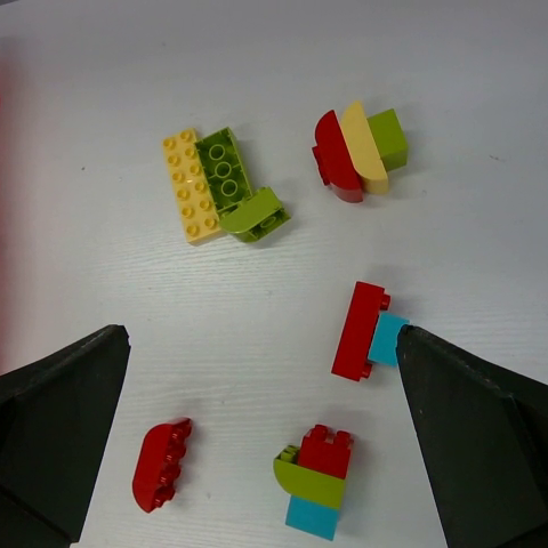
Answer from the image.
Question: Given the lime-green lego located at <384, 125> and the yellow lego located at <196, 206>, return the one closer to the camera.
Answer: lime-green lego

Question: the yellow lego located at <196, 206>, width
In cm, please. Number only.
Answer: 2.9

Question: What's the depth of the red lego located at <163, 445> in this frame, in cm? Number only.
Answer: 31.6

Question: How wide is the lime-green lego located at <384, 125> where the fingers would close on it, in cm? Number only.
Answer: 1.9

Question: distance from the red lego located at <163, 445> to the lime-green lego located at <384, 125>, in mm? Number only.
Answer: 271

